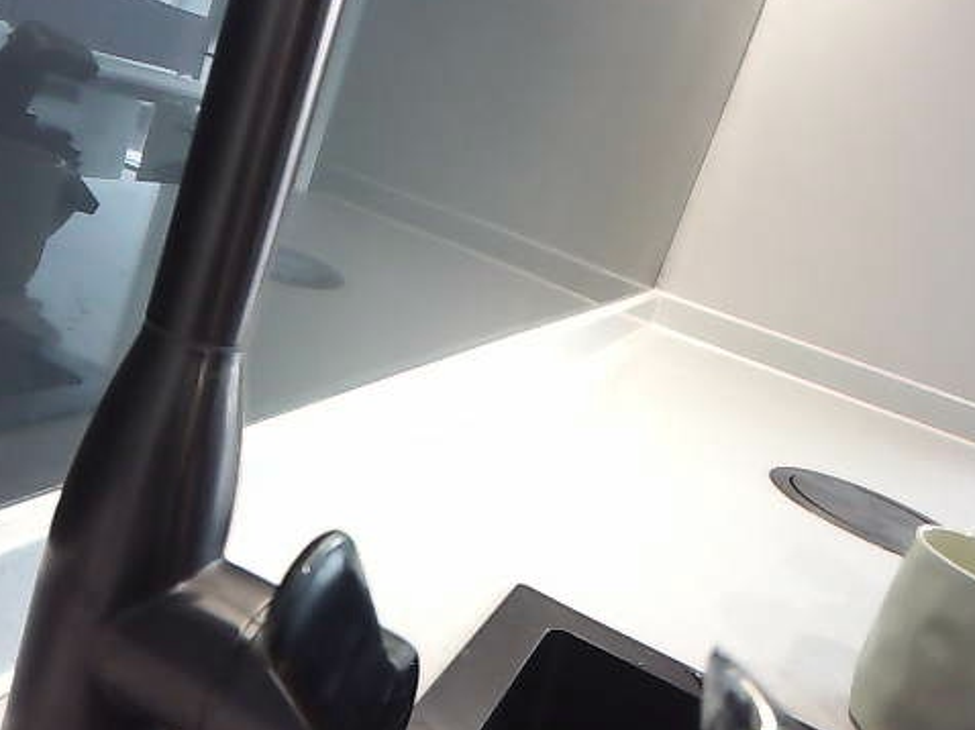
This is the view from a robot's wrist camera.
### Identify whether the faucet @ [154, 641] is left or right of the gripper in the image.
Left, no doubt.

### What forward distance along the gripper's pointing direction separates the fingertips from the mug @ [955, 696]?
8.2 inches or so.

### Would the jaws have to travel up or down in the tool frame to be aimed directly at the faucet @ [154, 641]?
Go down.

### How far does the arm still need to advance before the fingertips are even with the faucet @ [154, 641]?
3.2 inches from the fingertips.

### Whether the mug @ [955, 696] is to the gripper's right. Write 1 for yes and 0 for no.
1

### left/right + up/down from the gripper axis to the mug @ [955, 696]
You'd move 9.2 inches to the right and 10.2 inches down.

